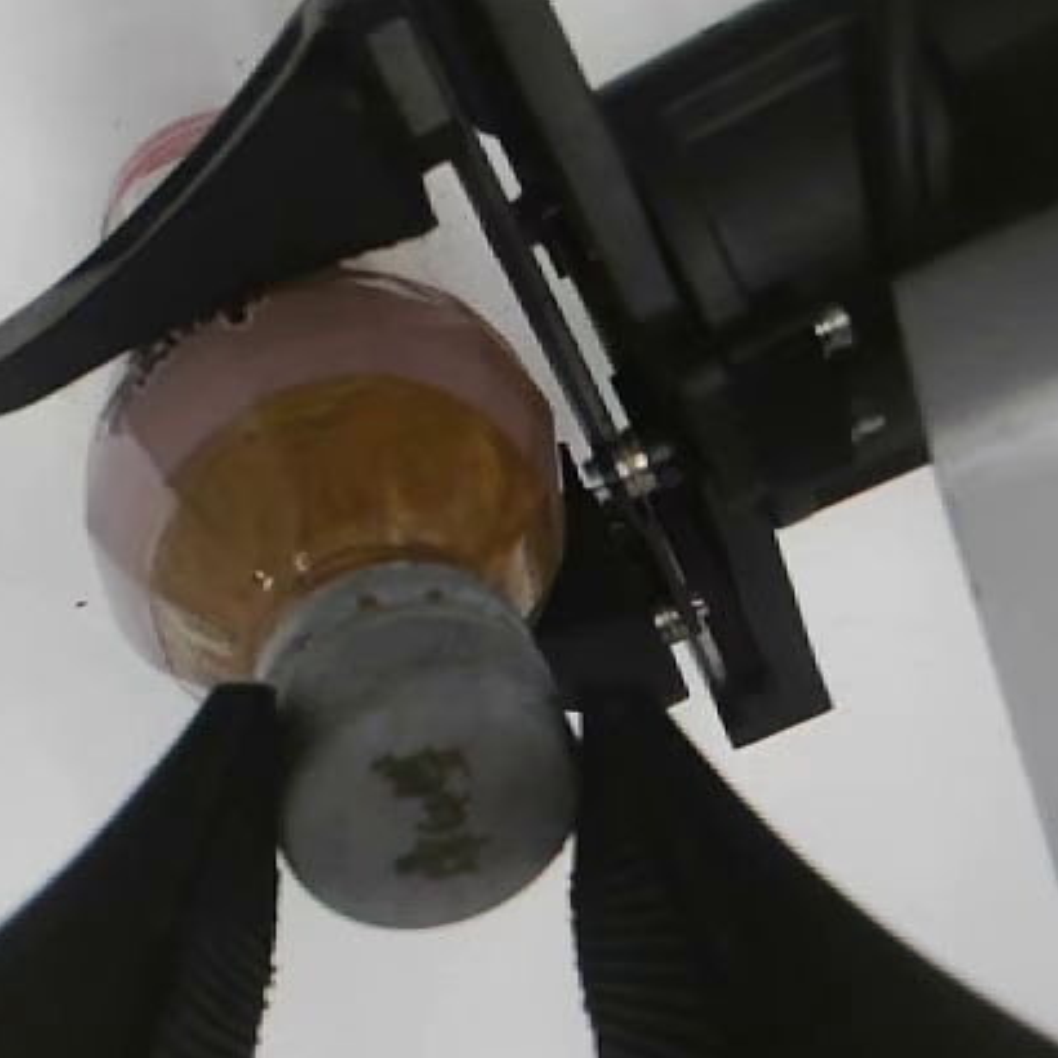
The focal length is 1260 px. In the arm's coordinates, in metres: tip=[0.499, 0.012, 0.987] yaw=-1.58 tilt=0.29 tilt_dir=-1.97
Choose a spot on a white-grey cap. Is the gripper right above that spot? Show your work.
White-grey cap: at (429, 770)
Going straight down, the gripper lands at: (432, 788)
Gap right in the image ≈ -0.002 m
Gap up in the image ≈ 0.008 m
Image right, in the arm's axes = (cos(yaw), sin(yaw)) = (cos(-1.58), sin(-1.58)) = (-0.009, -1.000)
Image up, in the arm's axes = (-sin(yaw), cos(yaw)) = (1.000, -0.009)
Move = gap right × image right + gap up × image up = -0.002 × (-0.009, -1.000) + 0.008 × (1.000, -0.009) = (0.008, 0.002) m
New position = tip + move = (0.499, 0.012) + (0.008, 0.002) = (0.507, 0.014) m
Distance to move = √(0.008² + 0.002²) = 0.008 m
Lined up (within 0.02 m)? 0.008 < 0.02, so yes
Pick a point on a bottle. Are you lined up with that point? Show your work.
Bottle: at (326, 478)
Going straight down, the gripper lands at: (432, 788)
Gap right in the image ≈ -0.002 m
Gap up in the image ≈ 0.017 m
Image right, in the arm's axes = (cos(yaw), sin(yaw)) = (cos(-1.58), sin(-1.58)) = (-0.009, -1.000)
Image up, in the arm's axes = (-sin(yaw), cos(yaw)) = (1.000, -0.009)
Move = gap right × image right + gap up × image up = -0.002 × (-0.009, -1.000) + 0.017 × (1.000, -0.009) = (0.017, 0.002) m
New position = tip + move = (0.499, 0.012) + (0.017, 0.002) = (0.516, 0.014) m
Distance to move = √(0.017² + 0.002²) = 0.017 m
Lined up (within 0.02 m)? 0.017 < 0.02, so yes
